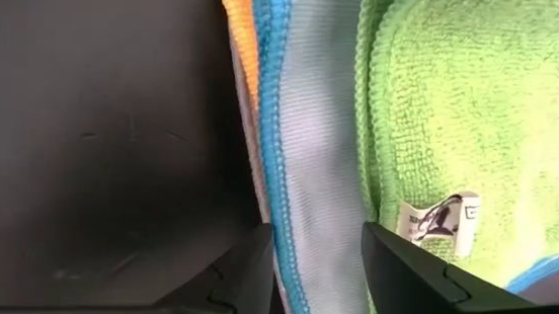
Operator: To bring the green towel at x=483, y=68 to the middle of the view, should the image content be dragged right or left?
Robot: left
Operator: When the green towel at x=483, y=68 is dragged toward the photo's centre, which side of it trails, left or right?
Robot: right
